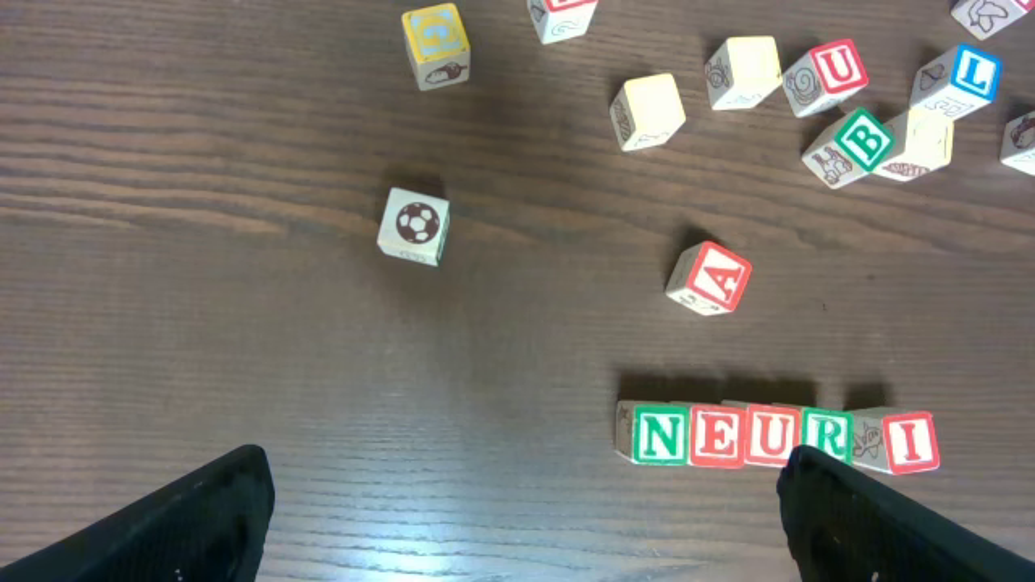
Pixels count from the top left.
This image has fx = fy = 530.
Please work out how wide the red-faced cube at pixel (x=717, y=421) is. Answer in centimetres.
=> 2.6 cm
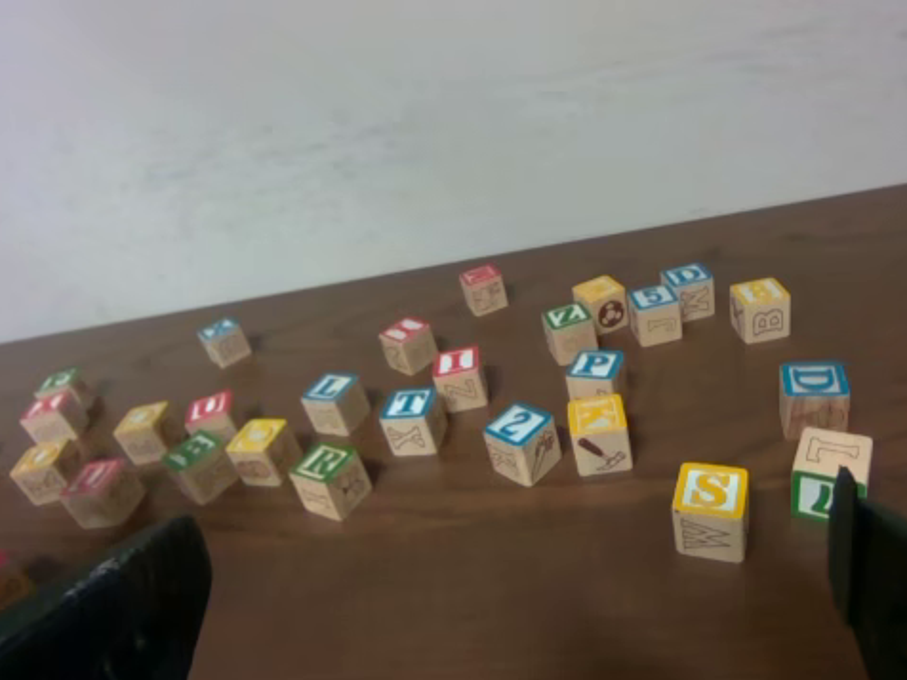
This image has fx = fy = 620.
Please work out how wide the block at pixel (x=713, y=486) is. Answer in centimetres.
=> 3.1 cm
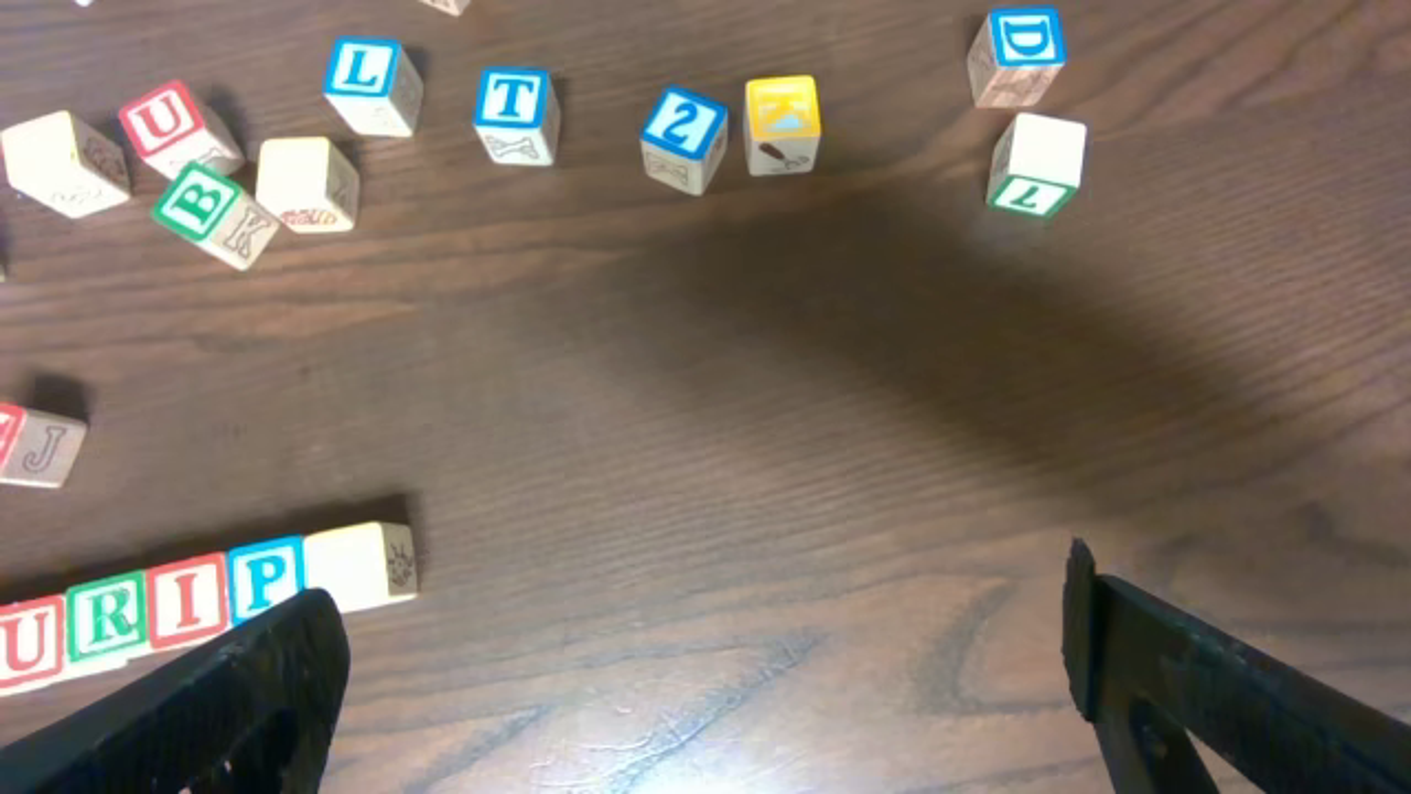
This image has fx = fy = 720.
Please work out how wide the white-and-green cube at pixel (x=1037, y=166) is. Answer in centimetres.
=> 3.5 cm
